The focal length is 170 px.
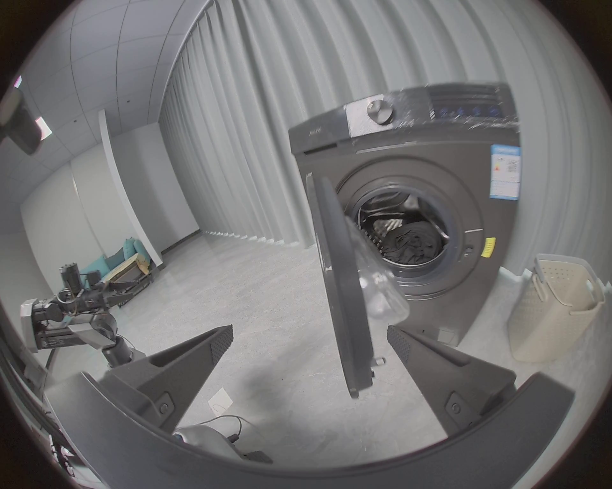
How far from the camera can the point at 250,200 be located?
5.450 ft

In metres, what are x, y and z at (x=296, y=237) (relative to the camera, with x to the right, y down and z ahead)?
(-0.100, -0.055, 1.618)

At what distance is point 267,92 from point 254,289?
1.439 m

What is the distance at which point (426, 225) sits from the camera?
50.6 cm

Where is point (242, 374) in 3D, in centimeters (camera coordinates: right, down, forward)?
(-30.2, 61.0, 61.6)

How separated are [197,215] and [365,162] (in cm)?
359.6

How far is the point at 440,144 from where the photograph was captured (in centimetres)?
24.6

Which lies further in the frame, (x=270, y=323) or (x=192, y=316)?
(x=192, y=316)

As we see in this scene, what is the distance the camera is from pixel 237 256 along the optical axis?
1789mm

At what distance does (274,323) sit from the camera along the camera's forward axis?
85.9 cm

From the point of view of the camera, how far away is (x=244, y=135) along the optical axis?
1215 millimetres

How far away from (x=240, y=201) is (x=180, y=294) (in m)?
1.190

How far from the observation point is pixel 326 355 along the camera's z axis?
63.1 cm

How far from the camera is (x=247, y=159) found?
136.2 cm

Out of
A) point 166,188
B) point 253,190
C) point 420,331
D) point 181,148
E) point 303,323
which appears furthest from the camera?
point 166,188

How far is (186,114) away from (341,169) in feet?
8.489

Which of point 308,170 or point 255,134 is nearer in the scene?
point 308,170

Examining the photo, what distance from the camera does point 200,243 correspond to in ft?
9.095

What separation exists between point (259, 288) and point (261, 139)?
116.7 cm

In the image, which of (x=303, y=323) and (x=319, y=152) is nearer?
(x=319, y=152)

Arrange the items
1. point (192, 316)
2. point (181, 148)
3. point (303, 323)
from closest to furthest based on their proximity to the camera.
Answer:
1. point (303, 323)
2. point (192, 316)
3. point (181, 148)

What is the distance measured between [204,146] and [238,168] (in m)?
0.749

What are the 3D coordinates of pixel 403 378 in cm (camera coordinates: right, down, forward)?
(35.3, 49.7, 45.3)
